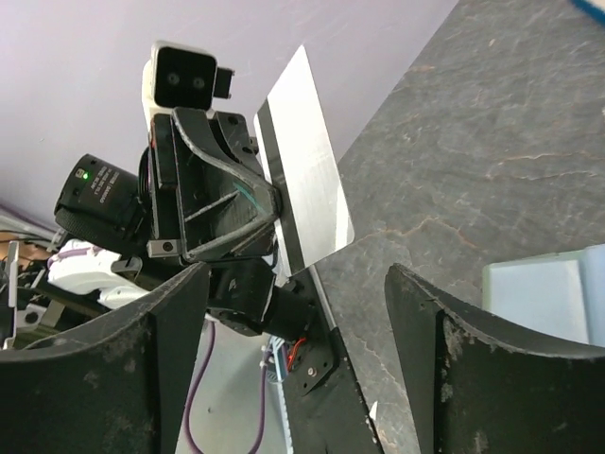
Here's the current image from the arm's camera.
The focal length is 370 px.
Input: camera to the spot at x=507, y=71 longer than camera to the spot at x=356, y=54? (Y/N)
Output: N
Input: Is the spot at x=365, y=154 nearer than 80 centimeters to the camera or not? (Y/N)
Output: Y
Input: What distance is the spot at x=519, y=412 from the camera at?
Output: 6.1 centimeters
